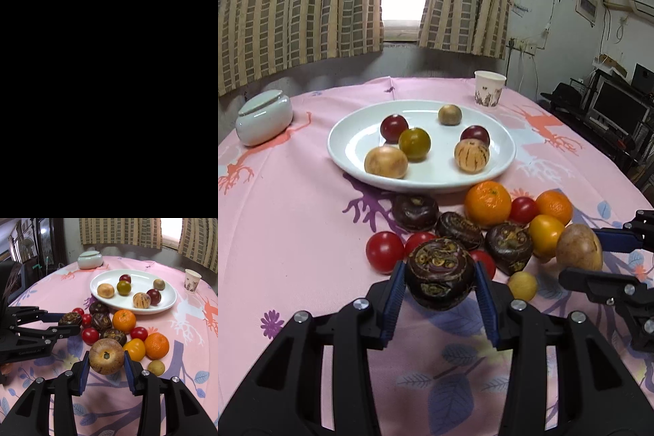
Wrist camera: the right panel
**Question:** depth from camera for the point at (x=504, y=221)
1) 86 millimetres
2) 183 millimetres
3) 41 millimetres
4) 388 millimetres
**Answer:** 2) 183 millimetres

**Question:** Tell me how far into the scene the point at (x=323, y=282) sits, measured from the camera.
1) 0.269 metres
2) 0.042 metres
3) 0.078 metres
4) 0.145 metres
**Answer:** 4) 0.145 metres

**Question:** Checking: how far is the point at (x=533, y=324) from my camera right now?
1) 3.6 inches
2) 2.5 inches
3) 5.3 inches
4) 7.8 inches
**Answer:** 2) 2.5 inches

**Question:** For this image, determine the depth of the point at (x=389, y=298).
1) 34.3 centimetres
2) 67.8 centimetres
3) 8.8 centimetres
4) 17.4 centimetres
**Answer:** 3) 8.8 centimetres

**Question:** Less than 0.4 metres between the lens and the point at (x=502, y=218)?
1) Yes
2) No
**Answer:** 1) Yes

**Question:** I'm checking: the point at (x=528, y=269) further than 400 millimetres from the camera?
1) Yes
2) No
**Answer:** 2) No

